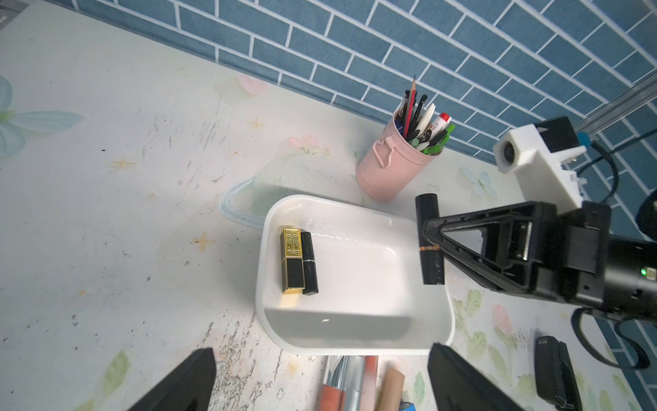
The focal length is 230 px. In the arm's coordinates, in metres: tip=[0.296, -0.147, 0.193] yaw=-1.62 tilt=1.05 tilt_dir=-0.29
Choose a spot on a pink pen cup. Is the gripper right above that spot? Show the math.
Pink pen cup: pixel (391, 164)
Where the gripper would land: (252, 359)
Error right in the image ≈ 0.164 m
Error up in the image ≈ 0.245 m
Image right, in the arm's axes = (cos(yaw), sin(yaw)) = (cos(-1.62), sin(-1.62)) = (-0.049, -0.999)
Image up, in the arm's axes = (-sin(yaw), cos(yaw)) = (0.999, -0.049)
Move = error right × image right + error up × image up = 0.164 × (-0.049, -0.999) + 0.245 × (0.999, -0.049) = (0.237, -0.176) m
Target = tip + move = (0.296, -0.147) + (0.237, -0.176) = (0.533, -0.323) m
Length of the move = √(0.237² + (-0.176)²) = 0.295 m
Lined up (within 0.02 m)? 0.295 ≥ 0.02, so no
